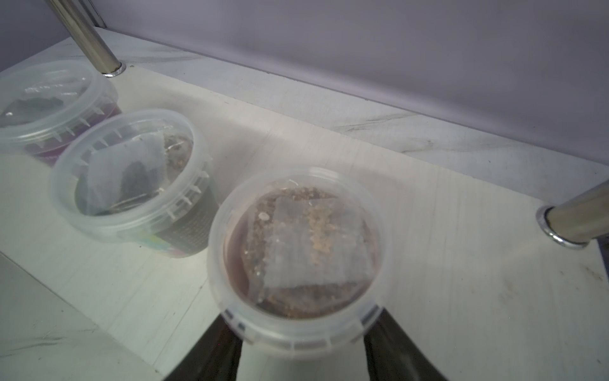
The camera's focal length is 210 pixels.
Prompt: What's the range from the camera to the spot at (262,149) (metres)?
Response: Close to 0.193 metres.

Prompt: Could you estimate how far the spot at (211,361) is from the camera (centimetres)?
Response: Close to 6.8 centimetres.

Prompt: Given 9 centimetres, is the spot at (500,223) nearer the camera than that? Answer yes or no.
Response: no

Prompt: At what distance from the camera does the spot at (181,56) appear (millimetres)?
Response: The depth is 403 millimetres.

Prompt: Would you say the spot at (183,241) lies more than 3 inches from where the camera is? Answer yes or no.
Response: yes

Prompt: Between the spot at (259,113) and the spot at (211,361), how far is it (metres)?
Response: Close to 0.194 metres.

